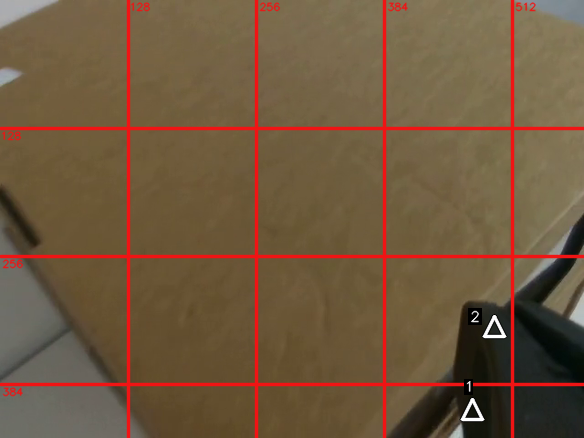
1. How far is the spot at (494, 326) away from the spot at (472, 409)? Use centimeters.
Around 1.8 cm
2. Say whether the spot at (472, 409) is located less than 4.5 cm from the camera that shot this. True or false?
False
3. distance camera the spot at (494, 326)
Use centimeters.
Around 9.9 cm
